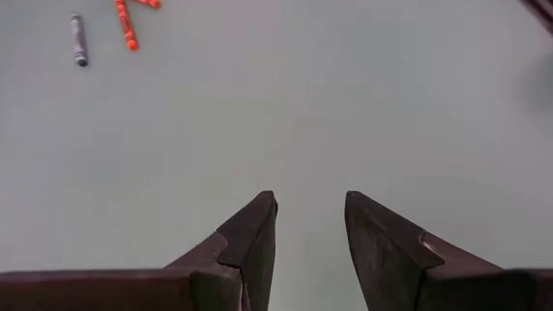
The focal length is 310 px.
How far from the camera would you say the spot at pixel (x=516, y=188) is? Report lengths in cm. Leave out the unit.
21.7
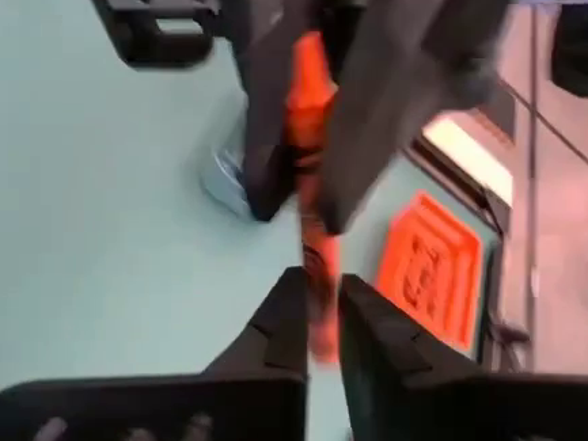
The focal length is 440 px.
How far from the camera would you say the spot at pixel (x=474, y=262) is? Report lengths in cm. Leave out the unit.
53.8
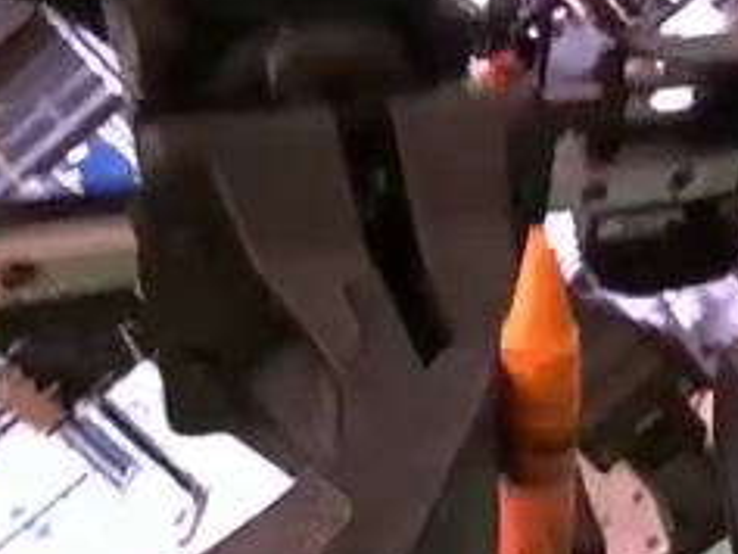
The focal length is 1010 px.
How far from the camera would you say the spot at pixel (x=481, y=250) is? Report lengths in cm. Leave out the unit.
16.8
